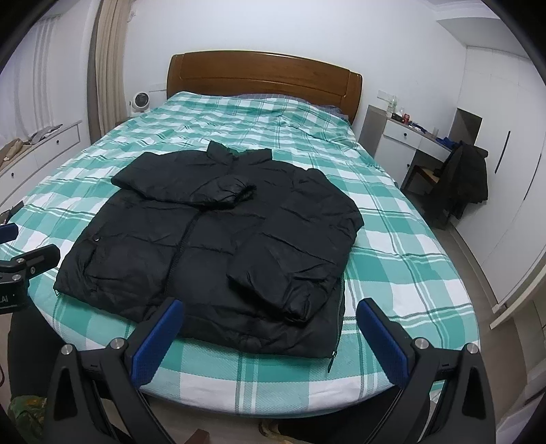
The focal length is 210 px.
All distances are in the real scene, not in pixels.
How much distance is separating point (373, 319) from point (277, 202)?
370 mm

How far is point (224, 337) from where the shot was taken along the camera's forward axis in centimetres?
21.4

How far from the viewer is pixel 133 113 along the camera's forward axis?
5.295 feet

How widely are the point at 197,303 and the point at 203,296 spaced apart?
0.011 m

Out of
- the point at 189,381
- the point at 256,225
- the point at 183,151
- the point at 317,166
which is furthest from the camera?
the point at 317,166

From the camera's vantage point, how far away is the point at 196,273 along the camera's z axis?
0.842 feet

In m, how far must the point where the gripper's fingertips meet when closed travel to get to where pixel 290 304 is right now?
0.112

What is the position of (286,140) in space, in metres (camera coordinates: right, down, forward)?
(0.079, -0.472, 0.990)

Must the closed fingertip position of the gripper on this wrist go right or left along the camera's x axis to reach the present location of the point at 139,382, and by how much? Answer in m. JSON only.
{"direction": "left", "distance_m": 0.053}

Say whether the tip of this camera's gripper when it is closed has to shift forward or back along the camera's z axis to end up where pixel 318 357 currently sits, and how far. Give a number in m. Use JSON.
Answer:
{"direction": "forward", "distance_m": 0.082}

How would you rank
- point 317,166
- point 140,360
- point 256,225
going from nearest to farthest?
point 140,360 < point 256,225 < point 317,166

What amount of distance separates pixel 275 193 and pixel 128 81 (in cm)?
249.6

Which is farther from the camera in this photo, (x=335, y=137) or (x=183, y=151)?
(x=335, y=137)

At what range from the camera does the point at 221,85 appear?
155.2cm

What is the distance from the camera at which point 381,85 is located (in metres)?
1.553

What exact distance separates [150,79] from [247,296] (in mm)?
2483

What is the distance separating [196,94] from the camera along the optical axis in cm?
140.6

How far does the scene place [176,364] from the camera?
20.4 cm

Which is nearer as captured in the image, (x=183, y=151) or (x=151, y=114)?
(x=183, y=151)

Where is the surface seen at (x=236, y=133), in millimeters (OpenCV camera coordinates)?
(-178, -514, 981)

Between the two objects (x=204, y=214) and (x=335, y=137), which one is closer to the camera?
(x=204, y=214)

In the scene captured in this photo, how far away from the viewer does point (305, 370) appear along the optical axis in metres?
0.224

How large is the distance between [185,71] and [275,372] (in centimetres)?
228.3

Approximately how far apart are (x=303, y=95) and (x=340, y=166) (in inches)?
52.00

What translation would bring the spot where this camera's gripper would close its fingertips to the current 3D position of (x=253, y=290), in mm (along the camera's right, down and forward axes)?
(-22, 30, 110)

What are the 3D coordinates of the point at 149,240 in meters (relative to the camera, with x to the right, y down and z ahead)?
(-0.194, 0.012, 0.297)

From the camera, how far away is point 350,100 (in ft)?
5.469
